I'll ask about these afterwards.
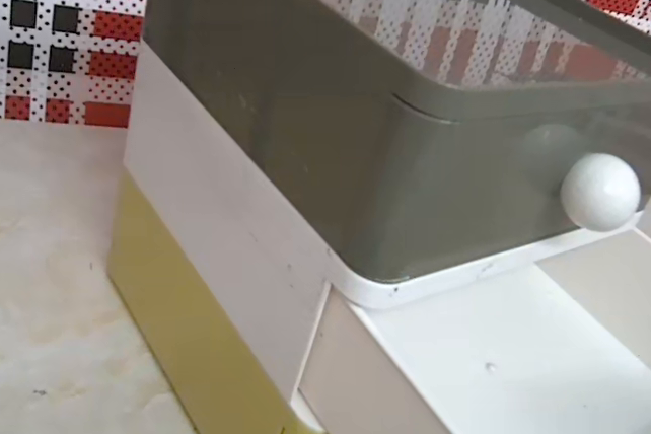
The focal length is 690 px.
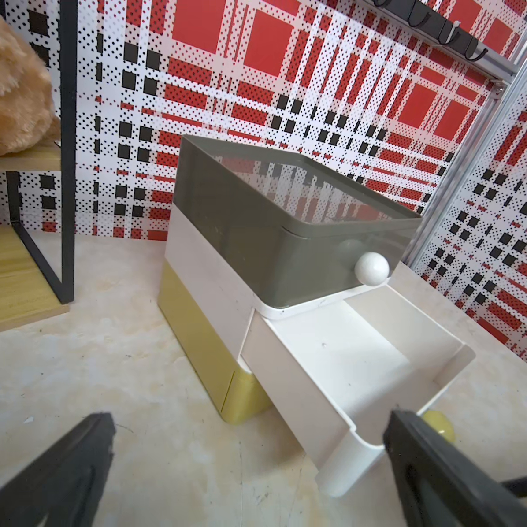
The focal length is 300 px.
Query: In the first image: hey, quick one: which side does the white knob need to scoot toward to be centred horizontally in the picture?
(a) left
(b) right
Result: a
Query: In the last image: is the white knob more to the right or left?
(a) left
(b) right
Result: b
